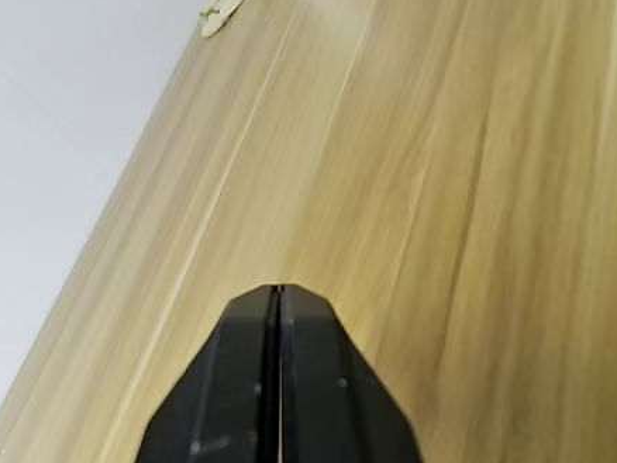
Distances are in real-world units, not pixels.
The Euclidean distance from point 492,11 to point 564,282 measures 11.8 cm.
The z-distance from the camera to point 492,11 is 17.5 cm.
As the crow flies, point 496,411 to point 127,176 is 60.2 cm.
Weighing point 564,282 against point 127,176 for camera distance, the nearer is point 564,282.
Of point 331,228 and point 499,321, the one farther from the camera is point 331,228.
From where the picture was taken, point 488,317 is about 11.6 cm away.
The z-distance from the camera to point 496,411 is 10.3 cm.
